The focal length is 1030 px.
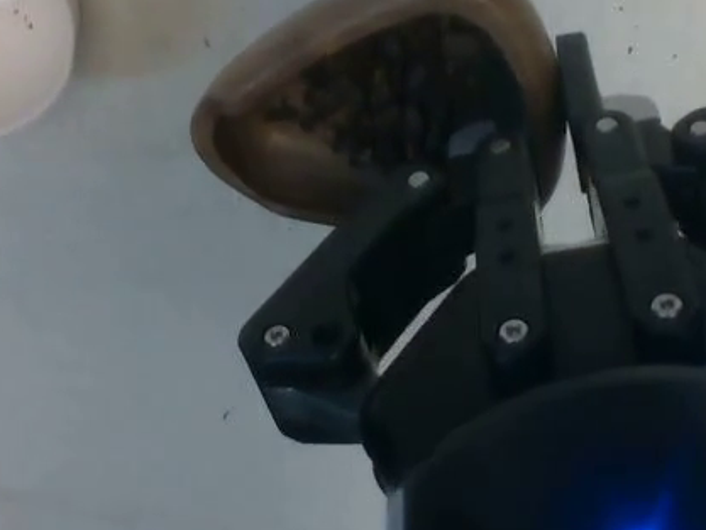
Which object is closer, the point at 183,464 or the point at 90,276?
the point at 90,276

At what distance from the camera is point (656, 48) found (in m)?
0.419

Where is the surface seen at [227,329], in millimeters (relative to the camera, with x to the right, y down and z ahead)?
(-67, 34, 557)

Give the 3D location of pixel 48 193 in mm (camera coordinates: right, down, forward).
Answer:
(-144, -34, 498)

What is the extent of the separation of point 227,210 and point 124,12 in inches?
4.33

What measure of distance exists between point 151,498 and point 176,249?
0.729 ft

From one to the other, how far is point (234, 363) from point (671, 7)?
0.986 ft

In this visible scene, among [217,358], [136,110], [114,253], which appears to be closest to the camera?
[136,110]

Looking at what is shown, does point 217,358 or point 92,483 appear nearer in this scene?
point 217,358

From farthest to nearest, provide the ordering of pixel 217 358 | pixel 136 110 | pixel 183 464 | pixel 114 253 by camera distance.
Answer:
pixel 183 464
pixel 217 358
pixel 114 253
pixel 136 110

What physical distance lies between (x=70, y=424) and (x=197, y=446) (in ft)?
0.244

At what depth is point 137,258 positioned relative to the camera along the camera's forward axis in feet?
1.719

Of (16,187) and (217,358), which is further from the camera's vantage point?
(217,358)

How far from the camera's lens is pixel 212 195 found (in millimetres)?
492

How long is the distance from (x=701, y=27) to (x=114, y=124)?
0.256 m

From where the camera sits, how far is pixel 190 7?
0.423 m

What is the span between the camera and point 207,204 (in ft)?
1.625

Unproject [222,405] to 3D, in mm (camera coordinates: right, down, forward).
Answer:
(-75, 81, 601)

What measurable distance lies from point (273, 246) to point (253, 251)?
11 millimetres

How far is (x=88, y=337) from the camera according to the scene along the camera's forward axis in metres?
0.567

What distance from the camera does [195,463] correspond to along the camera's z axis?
2.106 feet

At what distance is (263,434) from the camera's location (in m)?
0.617

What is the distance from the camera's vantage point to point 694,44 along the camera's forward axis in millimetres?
417
